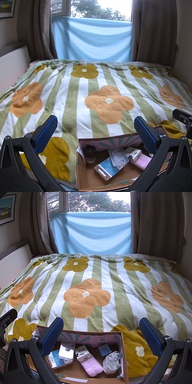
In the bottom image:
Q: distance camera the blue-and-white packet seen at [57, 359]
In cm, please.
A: 22.6
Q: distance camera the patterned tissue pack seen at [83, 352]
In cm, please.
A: 23.9
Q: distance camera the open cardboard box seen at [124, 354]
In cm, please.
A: 17.9
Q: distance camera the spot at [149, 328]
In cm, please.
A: 7.8
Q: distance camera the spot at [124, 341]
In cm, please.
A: 29.2
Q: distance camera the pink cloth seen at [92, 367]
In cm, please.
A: 20.2
